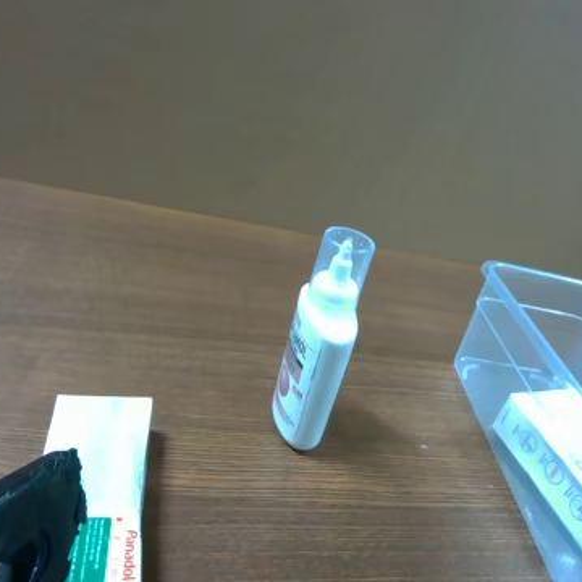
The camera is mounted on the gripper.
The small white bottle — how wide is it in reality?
1.5 inches

